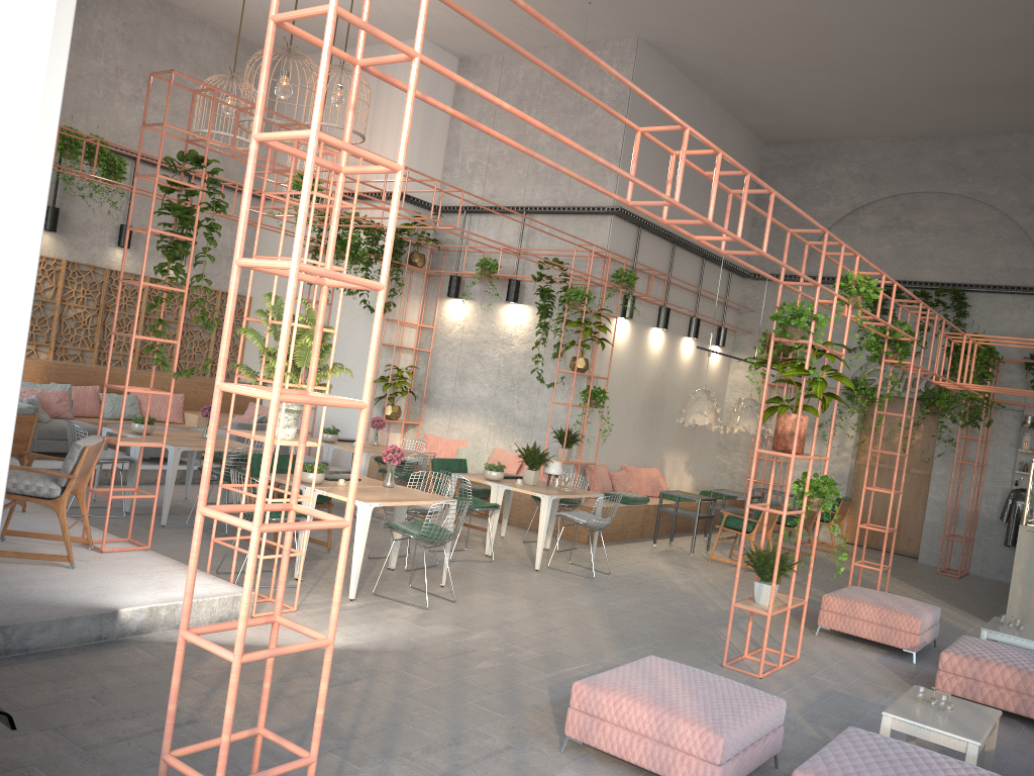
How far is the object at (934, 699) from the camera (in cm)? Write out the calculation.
Edges: (917, 691), (953, 704)
Real span ≈ 23.2 cm
Span in the image = √((953 − 917)² + (704 − 691)²) = 38 px
Focal length ≈ 900 px
Distance from the camera = focal length × real span / span in the image = 900 × 23.2 / 38 = 549.5 cm
